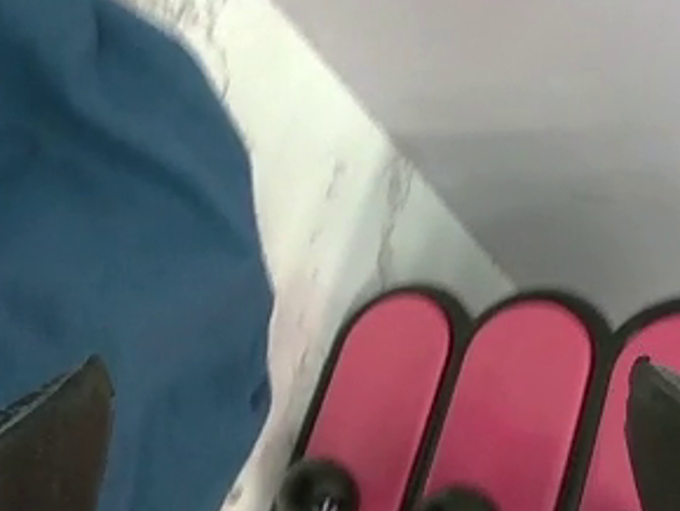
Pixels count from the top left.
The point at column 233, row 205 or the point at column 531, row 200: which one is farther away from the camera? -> point at column 531, row 200
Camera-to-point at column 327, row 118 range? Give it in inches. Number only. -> 15.3
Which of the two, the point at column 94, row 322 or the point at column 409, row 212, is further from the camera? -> point at column 409, row 212
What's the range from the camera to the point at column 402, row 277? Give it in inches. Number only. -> 17.0
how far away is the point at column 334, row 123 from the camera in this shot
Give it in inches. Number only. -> 15.4
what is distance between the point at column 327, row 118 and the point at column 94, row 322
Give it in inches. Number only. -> 7.0
